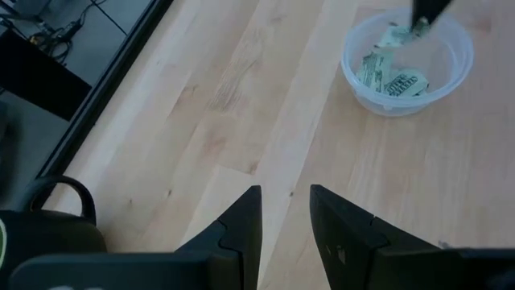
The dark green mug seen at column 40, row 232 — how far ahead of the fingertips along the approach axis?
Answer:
0.083 meters
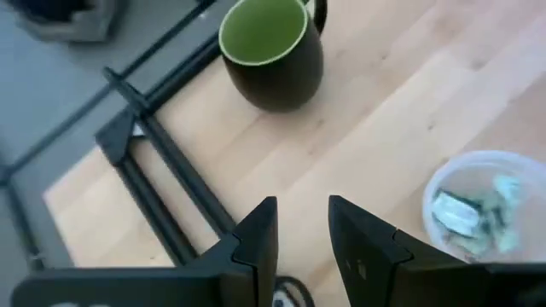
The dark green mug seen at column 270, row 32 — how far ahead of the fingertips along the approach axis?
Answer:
0.183 meters
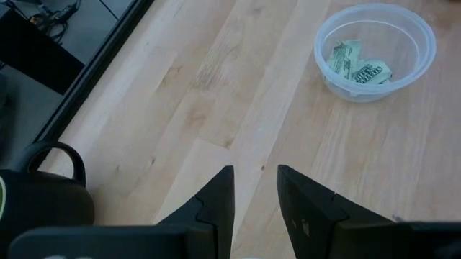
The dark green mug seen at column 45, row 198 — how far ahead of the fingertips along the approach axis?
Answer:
0.087 meters
